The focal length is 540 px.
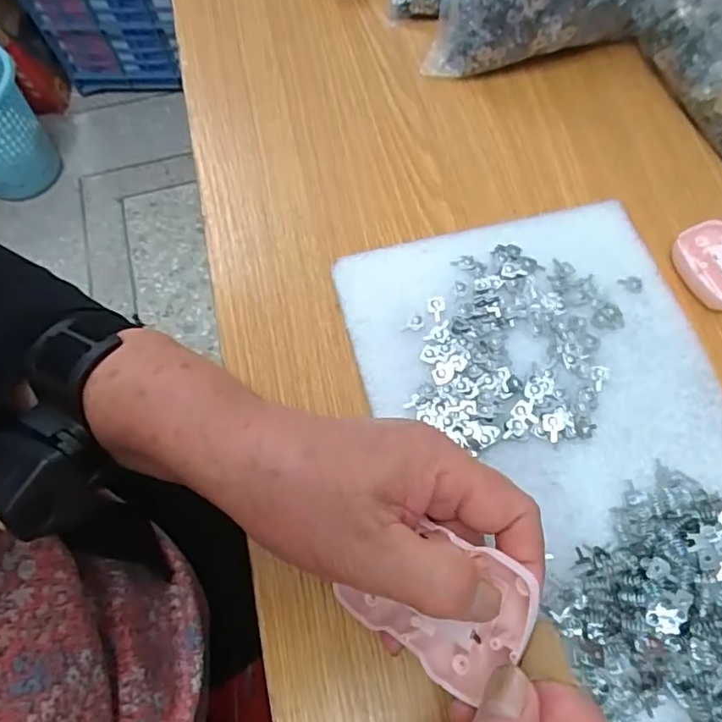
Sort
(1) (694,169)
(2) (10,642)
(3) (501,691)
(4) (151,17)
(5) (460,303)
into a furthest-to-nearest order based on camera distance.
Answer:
(4) (151,17) > (1) (694,169) > (5) (460,303) > (2) (10,642) > (3) (501,691)

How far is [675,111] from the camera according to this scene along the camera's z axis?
389 mm

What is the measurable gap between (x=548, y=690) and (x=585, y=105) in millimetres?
384

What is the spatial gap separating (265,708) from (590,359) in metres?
0.380

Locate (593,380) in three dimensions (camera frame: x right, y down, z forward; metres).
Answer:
(0.128, 0.011, 0.286)

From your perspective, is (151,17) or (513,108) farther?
(151,17)

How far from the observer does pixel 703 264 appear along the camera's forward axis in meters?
0.313

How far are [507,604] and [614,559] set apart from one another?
74 millimetres

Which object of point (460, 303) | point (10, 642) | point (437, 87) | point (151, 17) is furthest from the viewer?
point (151, 17)

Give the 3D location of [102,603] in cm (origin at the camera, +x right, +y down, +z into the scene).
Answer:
(-14.0, 13.5, 30.4)

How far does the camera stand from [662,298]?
308 millimetres

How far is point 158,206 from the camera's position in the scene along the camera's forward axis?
1432mm

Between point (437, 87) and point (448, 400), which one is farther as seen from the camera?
point (437, 87)

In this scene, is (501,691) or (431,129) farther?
(431,129)

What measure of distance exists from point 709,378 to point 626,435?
61 millimetres

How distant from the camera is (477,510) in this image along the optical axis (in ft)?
0.666

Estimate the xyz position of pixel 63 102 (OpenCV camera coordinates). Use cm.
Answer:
(-82.7, -71.9, 169.8)

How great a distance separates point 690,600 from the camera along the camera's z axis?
0.702 feet

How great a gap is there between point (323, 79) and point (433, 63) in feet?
0.263

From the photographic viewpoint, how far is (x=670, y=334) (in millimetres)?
297

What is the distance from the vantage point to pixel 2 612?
0.794 feet

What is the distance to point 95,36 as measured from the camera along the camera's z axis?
157.5cm

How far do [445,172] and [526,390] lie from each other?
0.168 meters
